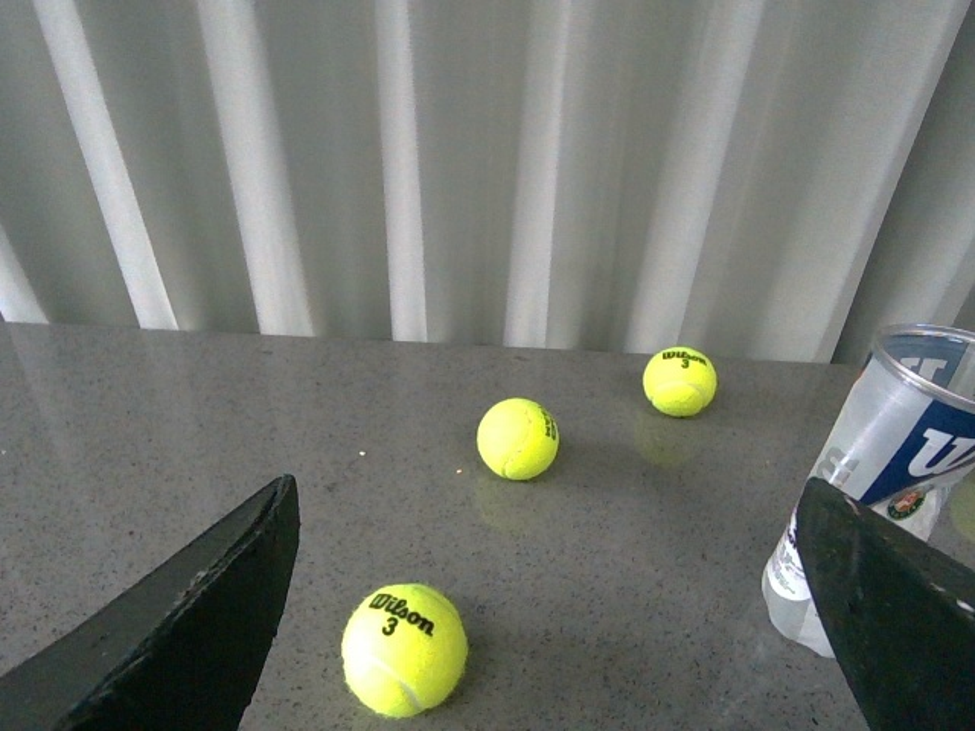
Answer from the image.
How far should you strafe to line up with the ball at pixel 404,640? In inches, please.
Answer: Probably 2.0 in to the left.
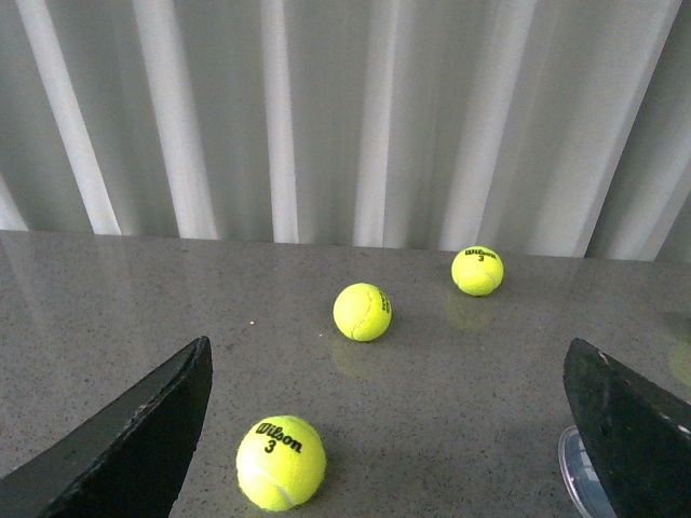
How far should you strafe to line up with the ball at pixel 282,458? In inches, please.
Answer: Probably 2.1 in to the left.
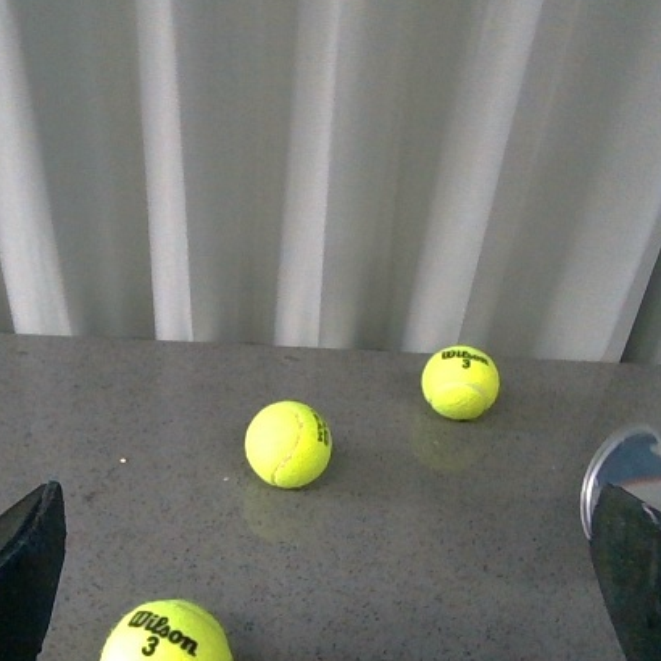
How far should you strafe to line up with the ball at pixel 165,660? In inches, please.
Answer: Probably 2.2 in to the left.
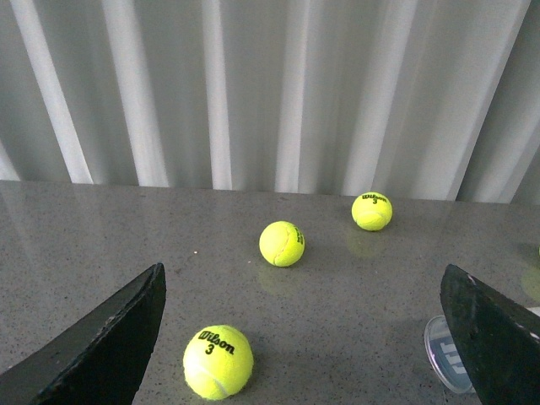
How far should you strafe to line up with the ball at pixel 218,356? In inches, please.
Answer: Probably 2.2 in to the left.
